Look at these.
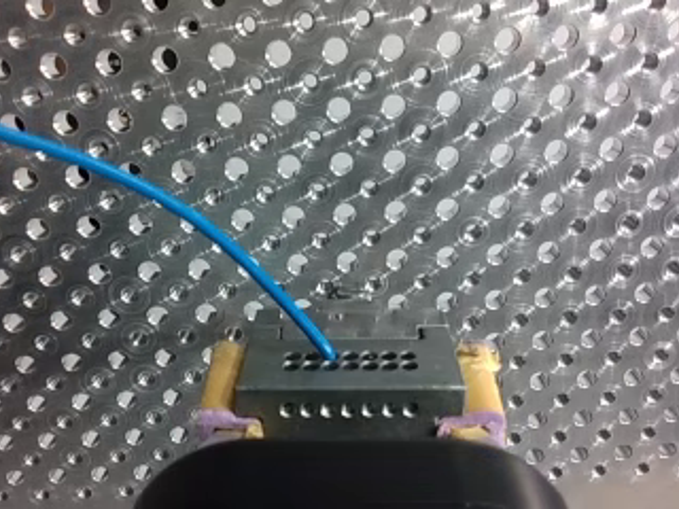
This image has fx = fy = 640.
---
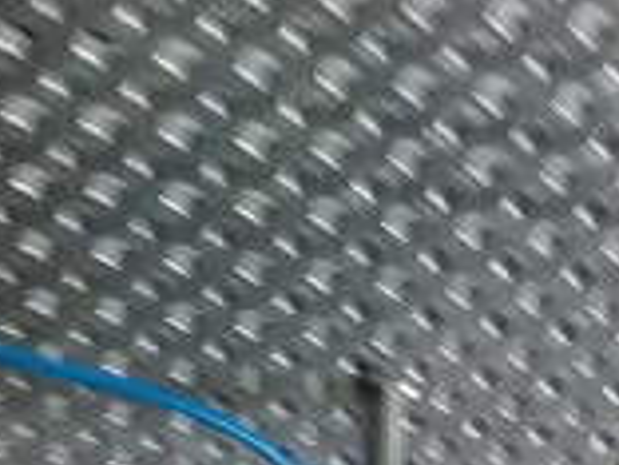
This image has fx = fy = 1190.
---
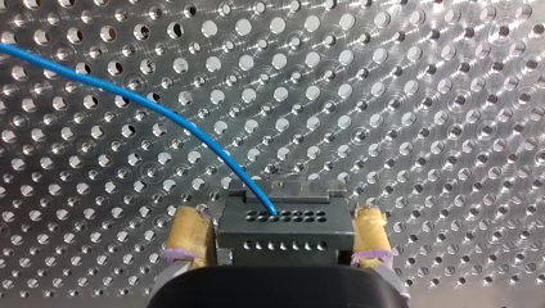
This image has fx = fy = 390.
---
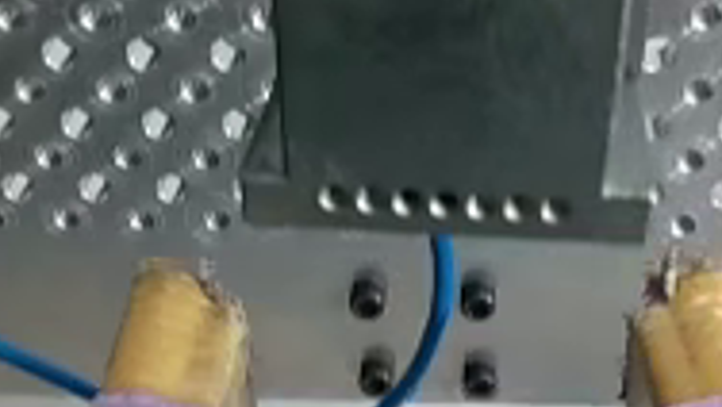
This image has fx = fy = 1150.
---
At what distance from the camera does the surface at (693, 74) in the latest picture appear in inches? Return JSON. {"answer_in": 10.3}
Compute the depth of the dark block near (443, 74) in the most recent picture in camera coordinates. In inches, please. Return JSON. {"answer_in": 4.5}
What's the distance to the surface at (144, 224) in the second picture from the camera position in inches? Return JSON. {"answer_in": 13.2}
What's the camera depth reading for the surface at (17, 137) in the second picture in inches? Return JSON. {"answer_in": 12.6}
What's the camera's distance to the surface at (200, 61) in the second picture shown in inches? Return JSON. {"answer_in": 12.0}
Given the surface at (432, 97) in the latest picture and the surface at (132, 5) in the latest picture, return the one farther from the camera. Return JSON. {"answer": "surface at (132, 5) in the latest picture"}
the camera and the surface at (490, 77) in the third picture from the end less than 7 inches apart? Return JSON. {"answer": false}
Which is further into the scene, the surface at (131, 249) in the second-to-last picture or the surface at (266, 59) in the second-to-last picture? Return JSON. {"answer": "surface at (131, 249) in the second-to-last picture"}
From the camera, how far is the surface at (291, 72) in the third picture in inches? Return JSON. {"answer_in": 9.3}
